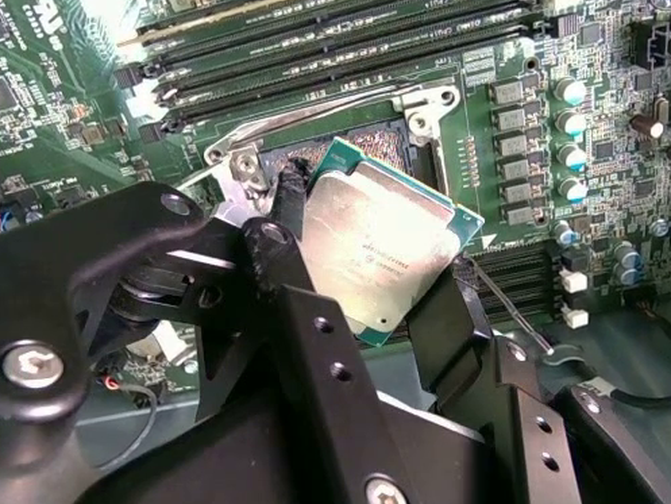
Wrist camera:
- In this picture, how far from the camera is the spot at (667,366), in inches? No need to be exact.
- 9 inches.
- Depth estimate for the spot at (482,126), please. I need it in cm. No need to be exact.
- 21 centimeters.
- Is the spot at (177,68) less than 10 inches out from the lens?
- Yes.
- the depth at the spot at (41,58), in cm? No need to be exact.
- 20 centimeters.
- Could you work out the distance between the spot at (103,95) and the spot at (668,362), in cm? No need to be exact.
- 25 centimeters.
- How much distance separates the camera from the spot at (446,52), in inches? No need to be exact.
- 8 inches.
